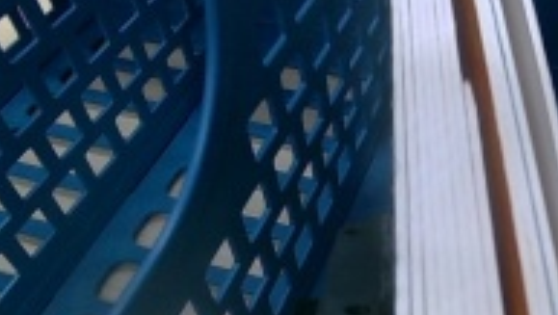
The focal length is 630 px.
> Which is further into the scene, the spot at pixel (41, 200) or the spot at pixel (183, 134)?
spot at pixel (183, 134)
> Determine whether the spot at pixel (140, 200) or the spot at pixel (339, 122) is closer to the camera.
spot at pixel (339, 122)
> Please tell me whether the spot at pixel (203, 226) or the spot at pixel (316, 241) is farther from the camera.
spot at pixel (316, 241)
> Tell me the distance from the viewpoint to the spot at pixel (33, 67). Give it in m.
0.207
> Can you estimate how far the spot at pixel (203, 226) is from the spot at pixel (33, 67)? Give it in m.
0.110
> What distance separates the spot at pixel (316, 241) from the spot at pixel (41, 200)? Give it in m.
0.090
